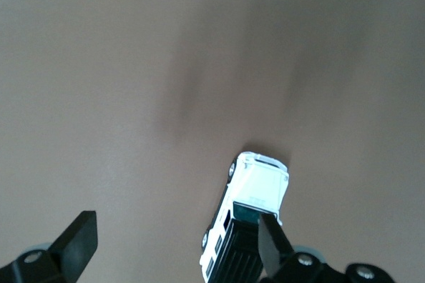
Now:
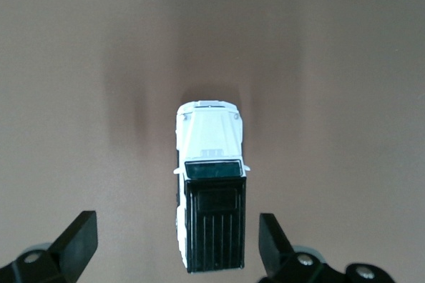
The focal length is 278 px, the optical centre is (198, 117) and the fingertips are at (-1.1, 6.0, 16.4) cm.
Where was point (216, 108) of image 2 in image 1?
[271, 167]
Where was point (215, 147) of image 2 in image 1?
[261, 198]
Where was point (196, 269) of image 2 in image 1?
out of view
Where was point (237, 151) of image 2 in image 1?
[277, 207]
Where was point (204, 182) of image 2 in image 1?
[245, 225]
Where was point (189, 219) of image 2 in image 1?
[223, 248]
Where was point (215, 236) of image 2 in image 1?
[238, 268]
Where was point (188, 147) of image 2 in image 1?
[240, 190]
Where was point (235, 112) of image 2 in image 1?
[285, 175]
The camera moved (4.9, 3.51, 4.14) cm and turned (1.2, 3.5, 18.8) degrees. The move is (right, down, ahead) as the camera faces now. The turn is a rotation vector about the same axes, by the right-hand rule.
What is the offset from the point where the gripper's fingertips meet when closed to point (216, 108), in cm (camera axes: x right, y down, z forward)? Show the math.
Same point in image 1: (271, 167)
Lens distortion: small
Without the rotation = (271, 167) rotated by (-1.2, -3.5, -18.8) degrees = (267, 149)
Parallax in x = 267 - 216 = 51 px
Pixels from centre = 267 - 198 = 69 px
Depth = (focal length × move right - pixels from centre × move ahead) / parallax = (278 × 4.9 - 69 × 4.14) / 51 = (1362.2 - 285.66) / 51 = 1076.54 / 51 = 21.1 cm
Right of the camera = (x - centre x) × depth / focal length = (216 - 198) × 21.1 / 278 = 1.4 cm
Down from the camera = (y - centre y) × depth / focal length = (108 - 117) × 21.1 / 278 = -0.7 cm
From the fingertips = (right, down, depth) - fingertips = (1.4, -0.7, 21.1) - (-1.1, 6.0, 16.4) = (2.5, -6.7, 4.7) cm
Would the fingertips close on that exact spot? no
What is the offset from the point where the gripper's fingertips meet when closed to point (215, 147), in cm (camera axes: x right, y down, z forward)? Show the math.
Same point in image 1: (261, 198)
Lens distortion: small
Without the rotation = (261, 198) rotated by (-1.2, -3.5, -18.8) degrees = (267, 181)
Parallax in x = 267 - 215 = 52 px
Pixels from centre = 267 - 198 = 69 px
Depth = (focal length × move right - pixels from centre × move ahead) / parallax = (278 × 4.9 - 69 × 4.14) / 52 = (1362.2 - 285.66) / 52 = 1076.54 / 52 = 20.7 cm
Right of the camera = (x - centre x) × depth / focal length = (215 - 198) × 20.7 / 278 = 1.3 cm
Down from the camera = (y - centre y) × depth / focal length = (147 - 117) × 20.7 / 278 = 2.2 cm
From the fingertips = (right, down, depth) - fingertips = (1.3, 2.2, 20.7) - (-1.1, 6.0, 16.4) = (2.4, -3.8, 4.3) cm
Would the fingertips close on that exact spot? no
